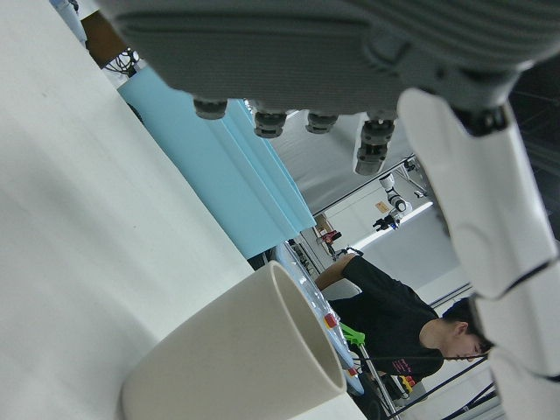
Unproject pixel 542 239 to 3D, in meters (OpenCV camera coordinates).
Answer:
(0.049, 0.006, 0.076)

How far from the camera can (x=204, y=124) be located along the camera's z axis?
0.533m

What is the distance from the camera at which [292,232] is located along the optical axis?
0.605 meters

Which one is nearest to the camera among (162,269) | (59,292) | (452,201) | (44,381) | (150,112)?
(452,201)

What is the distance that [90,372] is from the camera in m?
0.209

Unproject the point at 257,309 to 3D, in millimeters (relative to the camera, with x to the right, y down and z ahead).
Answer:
(-11, 48, 194)

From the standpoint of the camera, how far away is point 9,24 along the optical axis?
0.335 metres

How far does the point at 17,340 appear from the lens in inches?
7.10

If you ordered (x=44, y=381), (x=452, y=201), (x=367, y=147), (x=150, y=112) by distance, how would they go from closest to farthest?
(x=452, y=201) < (x=367, y=147) < (x=44, y=381) < (x=150, y=112)

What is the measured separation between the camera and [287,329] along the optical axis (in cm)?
18.5

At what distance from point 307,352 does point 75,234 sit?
0.567 feet

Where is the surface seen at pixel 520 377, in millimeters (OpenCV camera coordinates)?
(49, 35, 83)

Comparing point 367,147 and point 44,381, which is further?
point 44,381

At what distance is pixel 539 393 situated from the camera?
81 mm

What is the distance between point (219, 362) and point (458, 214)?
0.496 feet

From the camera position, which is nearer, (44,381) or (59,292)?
(44,381)

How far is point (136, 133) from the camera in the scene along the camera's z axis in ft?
1.563

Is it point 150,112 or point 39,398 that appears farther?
point 150,112

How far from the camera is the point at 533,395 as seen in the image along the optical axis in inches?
3.23

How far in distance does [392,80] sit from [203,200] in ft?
1.688

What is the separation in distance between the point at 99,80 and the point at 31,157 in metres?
0.230

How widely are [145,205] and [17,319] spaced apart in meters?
0.211

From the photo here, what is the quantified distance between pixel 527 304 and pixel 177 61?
0.082 metres
